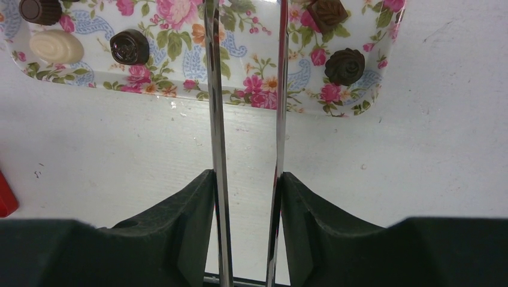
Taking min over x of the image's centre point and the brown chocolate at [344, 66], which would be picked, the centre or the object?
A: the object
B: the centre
B

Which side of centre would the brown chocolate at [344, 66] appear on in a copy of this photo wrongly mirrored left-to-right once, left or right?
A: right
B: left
B

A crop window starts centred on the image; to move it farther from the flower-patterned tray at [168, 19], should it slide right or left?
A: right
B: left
A

